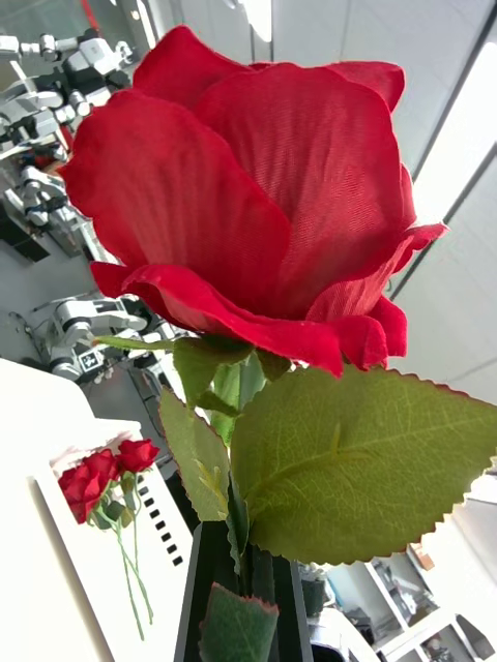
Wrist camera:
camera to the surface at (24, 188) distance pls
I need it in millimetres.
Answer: 3297 millimetres.
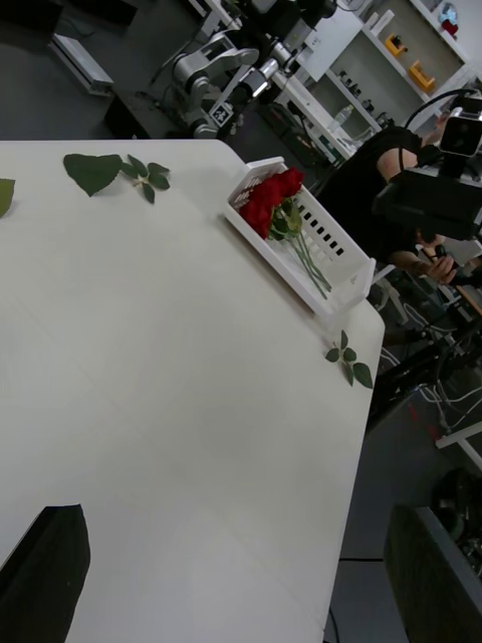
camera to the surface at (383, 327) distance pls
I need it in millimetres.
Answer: 1134 millimetres.
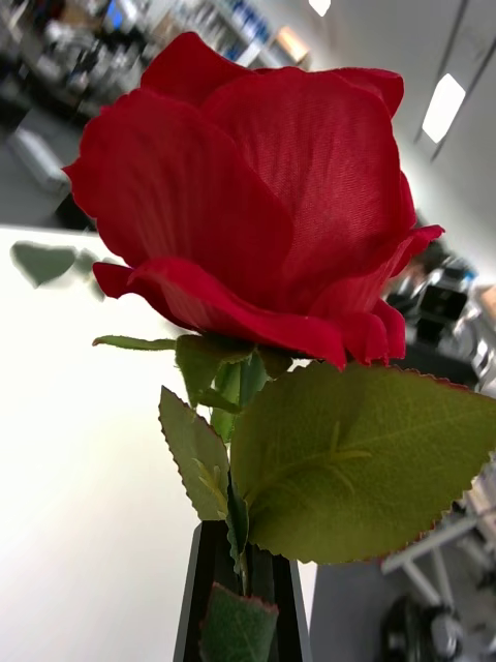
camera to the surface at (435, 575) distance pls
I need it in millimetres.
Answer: 3008 millimetres.
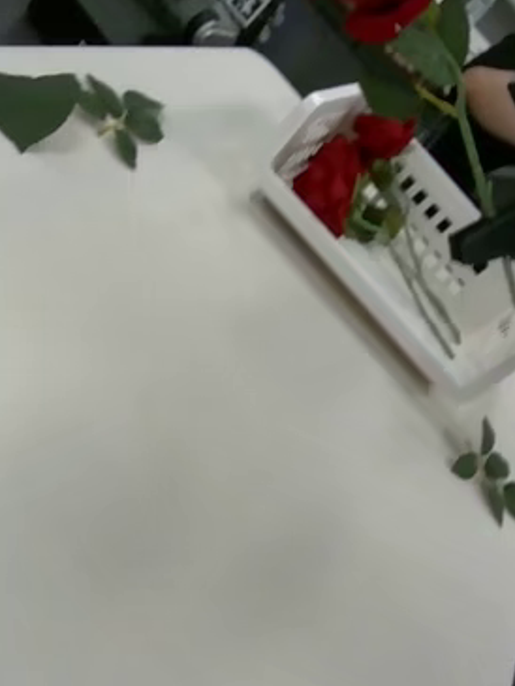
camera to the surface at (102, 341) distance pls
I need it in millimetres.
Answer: 533 millimetres.
